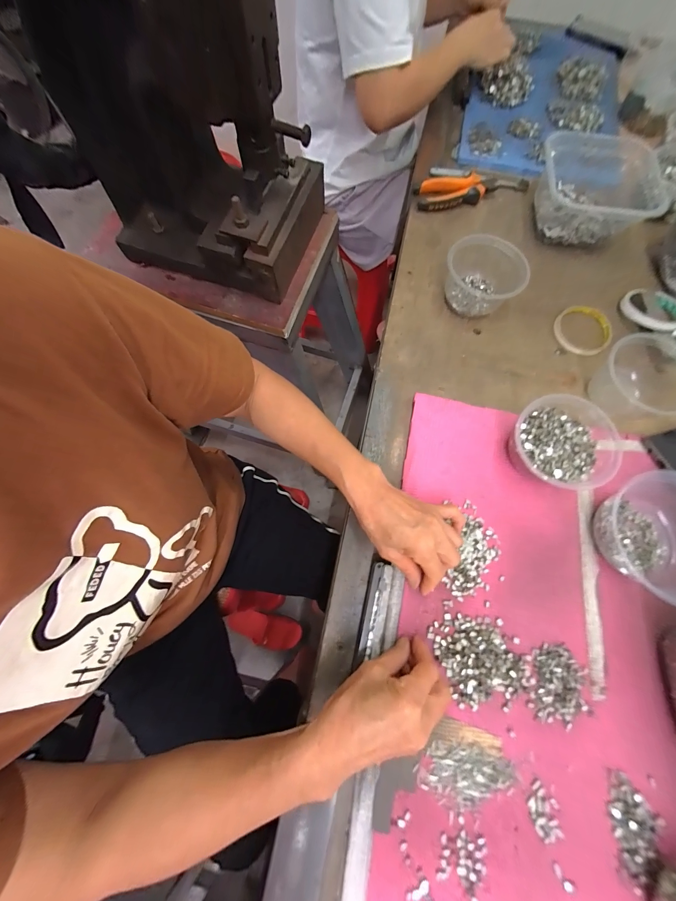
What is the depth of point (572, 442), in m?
0.33
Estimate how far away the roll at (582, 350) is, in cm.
46.3
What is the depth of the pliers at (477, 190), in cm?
53.6
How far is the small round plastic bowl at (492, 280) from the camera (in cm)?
45.2
